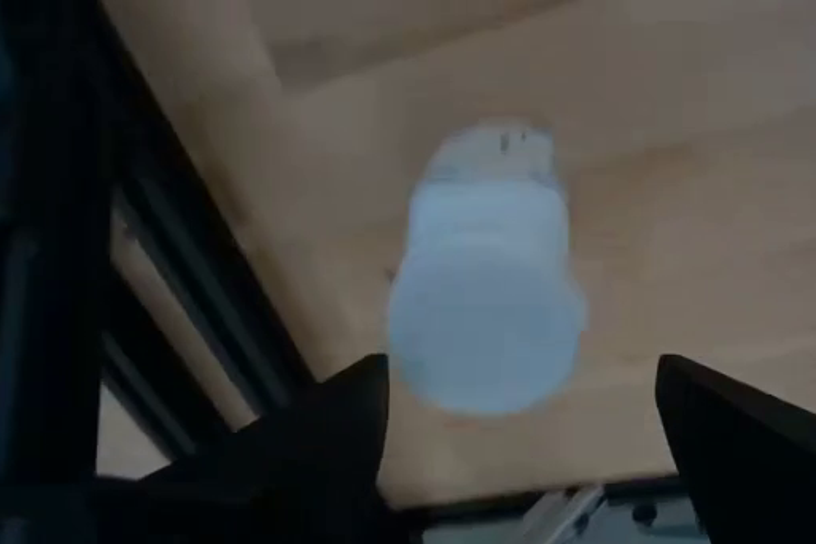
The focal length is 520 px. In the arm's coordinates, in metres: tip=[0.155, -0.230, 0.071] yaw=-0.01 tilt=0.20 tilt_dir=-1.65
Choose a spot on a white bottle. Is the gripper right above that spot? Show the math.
White bottle: at (487, 301)
Spot straight below the gripper: (529, 380)
Gap right in the image ≈ -0.009 m
Gap up in the image ≈ 0.019 m
Image right, in the arm's axes = (cos(yaw), sin(yaw)) = (cos(-0.01), sin(-0.01)) = (1.000, -0.010)
Image up, in the arm's axes = (-sin(yaw), cos(yaw)) = (0.010, 1.000)
Move = gap right × image right + gap up × image up = -0.009 × (1.000, -0.010) + 0.019 × (0.010, 1.000) = (-0.009, 0.019) m
Target = tip + move = (0.155, -0.230) + (-0.009, 0.019) = (0.146, -0.211) m
Distance to move = √((-0.009)² + 0.019²) = 0.021 m
Lined up (within 0.02 m)? 0.021 ≥ 0.02, so no
